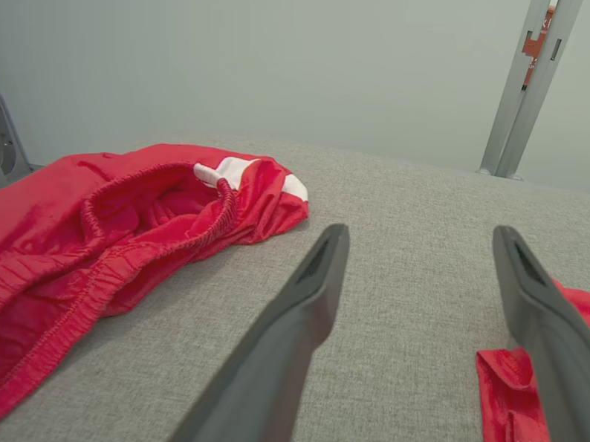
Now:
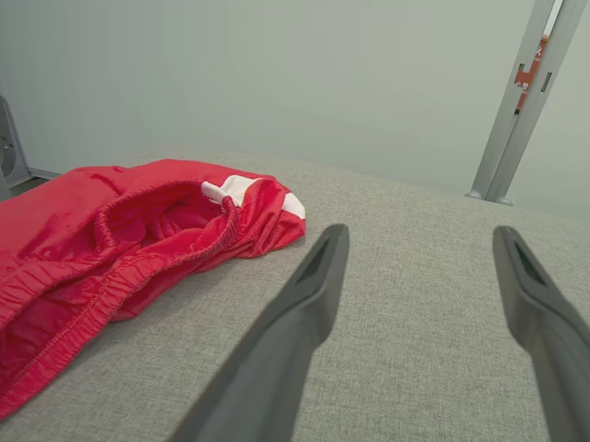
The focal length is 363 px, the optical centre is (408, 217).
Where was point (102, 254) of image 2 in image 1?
[89, 245]
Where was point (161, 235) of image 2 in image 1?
[155, 223]
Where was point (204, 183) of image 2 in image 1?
[197, 165]
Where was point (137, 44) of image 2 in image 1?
[127, 30]
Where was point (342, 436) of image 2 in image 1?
[357, 432]
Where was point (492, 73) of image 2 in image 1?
[498, 43]
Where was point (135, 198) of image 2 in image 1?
[123, 184]
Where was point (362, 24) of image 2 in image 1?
out of view
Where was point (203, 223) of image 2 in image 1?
[198, 209]
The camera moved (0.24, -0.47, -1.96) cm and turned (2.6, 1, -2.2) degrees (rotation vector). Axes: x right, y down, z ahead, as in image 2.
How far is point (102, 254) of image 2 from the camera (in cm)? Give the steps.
In image 1: (89, 245)
Lens distortion: too large to triangulate
Estimated depth ≈ 20.1 cm
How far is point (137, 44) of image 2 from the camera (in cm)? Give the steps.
In image 1: (127, 30)
Lens distortion: too large to triangulate
Estimated depth ≈ 63.6 cm
